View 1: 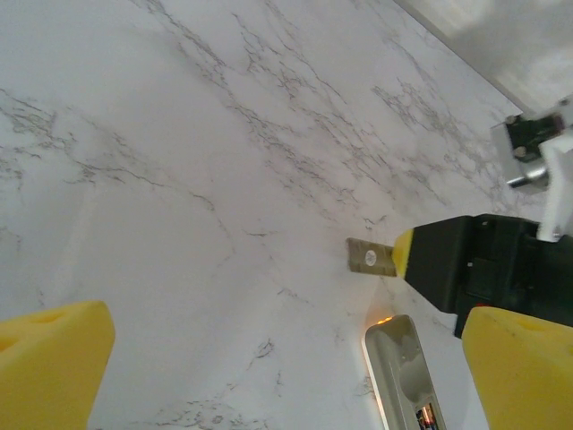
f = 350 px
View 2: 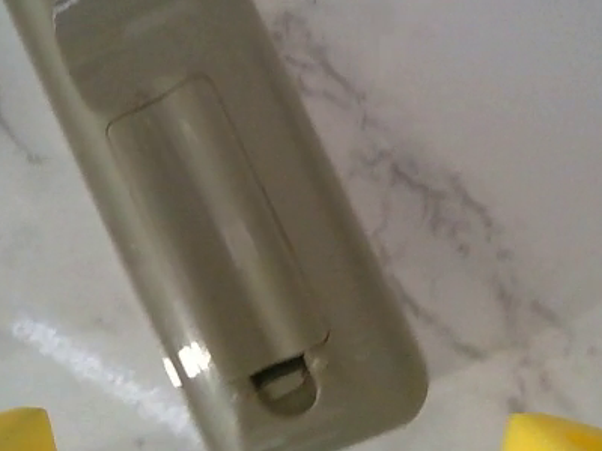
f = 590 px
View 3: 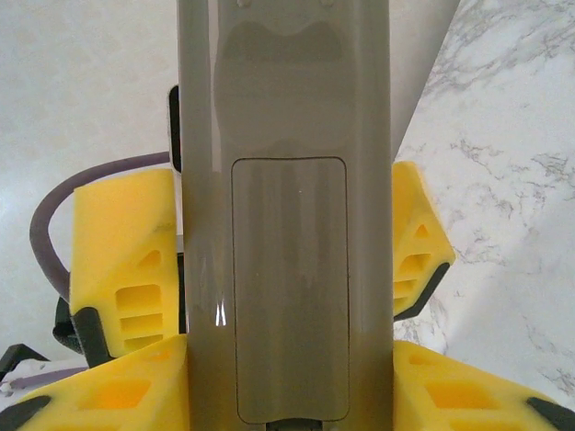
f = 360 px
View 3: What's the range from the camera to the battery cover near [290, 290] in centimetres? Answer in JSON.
{"result_cm": 7.9}
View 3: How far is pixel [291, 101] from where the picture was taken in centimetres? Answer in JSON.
{"result_cm": 8.0}
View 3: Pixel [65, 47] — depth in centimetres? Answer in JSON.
{"result_cm": 54.2}
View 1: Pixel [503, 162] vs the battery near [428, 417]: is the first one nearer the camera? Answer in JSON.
{"result": true}
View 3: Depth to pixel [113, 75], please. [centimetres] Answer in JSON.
{"result_cm": 56.5}
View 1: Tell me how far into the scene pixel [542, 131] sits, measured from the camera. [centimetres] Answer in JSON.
{"result_cm": 18.3}
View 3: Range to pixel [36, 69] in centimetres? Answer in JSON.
{"result_cm": 54.2}
